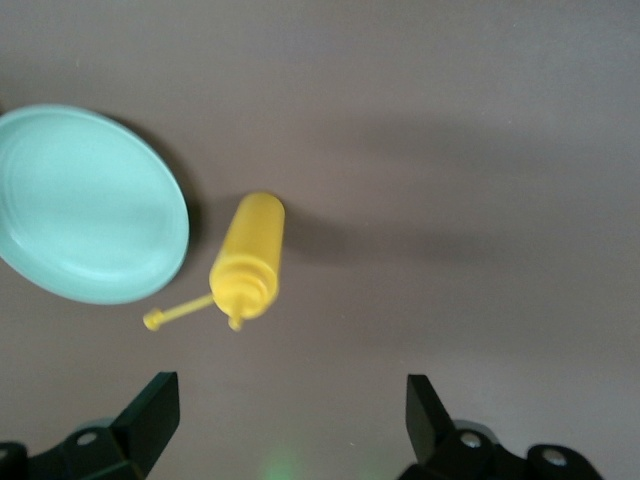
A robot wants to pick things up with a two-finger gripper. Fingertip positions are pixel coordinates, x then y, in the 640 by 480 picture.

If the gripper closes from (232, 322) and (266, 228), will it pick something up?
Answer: Yes

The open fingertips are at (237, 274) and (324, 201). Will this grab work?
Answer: No

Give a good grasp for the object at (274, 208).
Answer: [[197, 264], [289, 290]]

